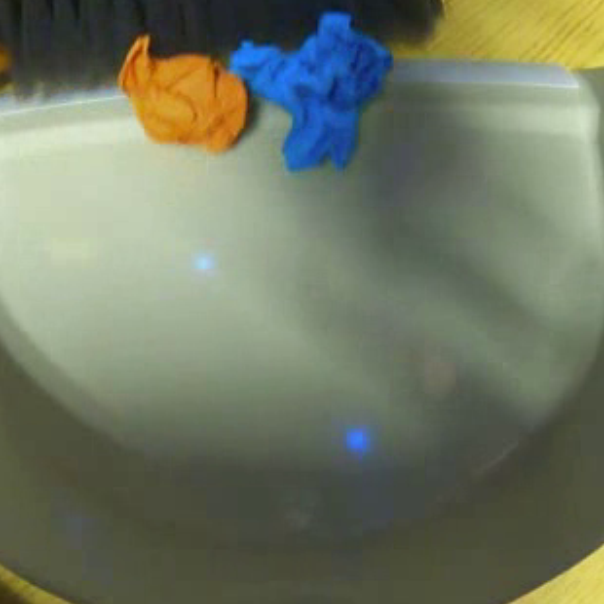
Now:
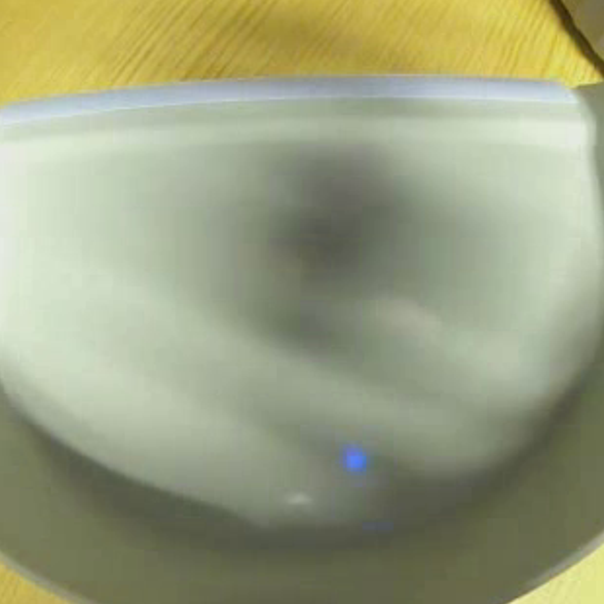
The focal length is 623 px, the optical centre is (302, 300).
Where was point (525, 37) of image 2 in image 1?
out of view
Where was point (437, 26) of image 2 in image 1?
out of view
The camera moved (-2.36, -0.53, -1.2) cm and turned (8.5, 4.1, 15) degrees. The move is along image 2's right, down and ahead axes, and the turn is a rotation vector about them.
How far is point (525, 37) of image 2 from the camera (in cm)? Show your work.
Match in image 1: out of view, so can't triangulate
Estimated depth ≈ 23.2 cm
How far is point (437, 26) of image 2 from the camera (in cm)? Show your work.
Match in image 1: out of view, so can't triangulate
Estimated depth ≈ 23.1 cm
